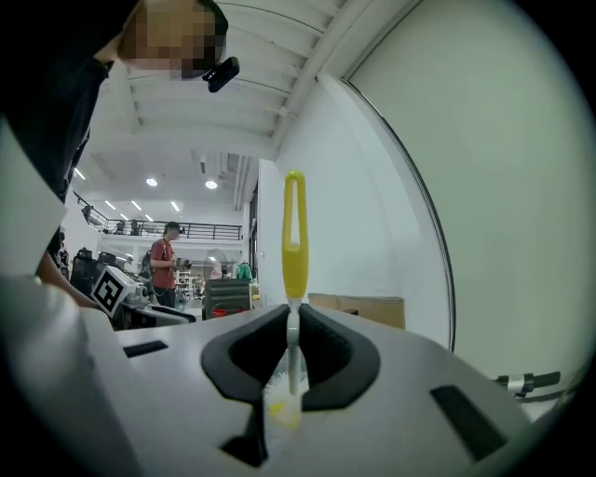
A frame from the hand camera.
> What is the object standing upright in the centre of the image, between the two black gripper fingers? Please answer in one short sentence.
It appears to be a brush with a yellow and white handle.
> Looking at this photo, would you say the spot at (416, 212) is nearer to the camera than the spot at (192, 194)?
yes
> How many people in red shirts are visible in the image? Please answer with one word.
One
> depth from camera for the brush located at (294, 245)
~0.09 meters
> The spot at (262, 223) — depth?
~2.26 meters
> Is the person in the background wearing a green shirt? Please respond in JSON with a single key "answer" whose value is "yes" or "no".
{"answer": "no"}
